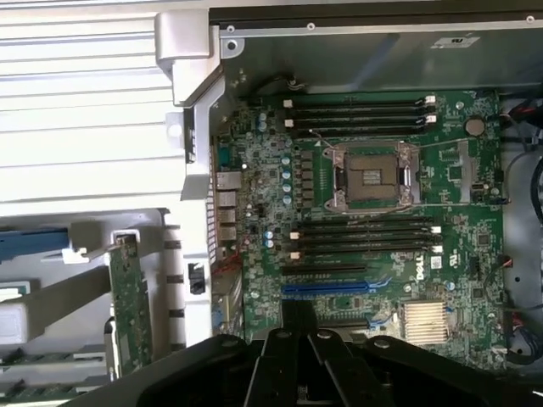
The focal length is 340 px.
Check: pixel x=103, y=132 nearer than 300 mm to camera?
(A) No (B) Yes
A

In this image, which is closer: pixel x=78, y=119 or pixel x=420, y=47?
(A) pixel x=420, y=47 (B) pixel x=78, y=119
A

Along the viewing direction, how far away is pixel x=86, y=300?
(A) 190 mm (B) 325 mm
B

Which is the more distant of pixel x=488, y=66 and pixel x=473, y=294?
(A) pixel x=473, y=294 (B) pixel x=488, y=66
A

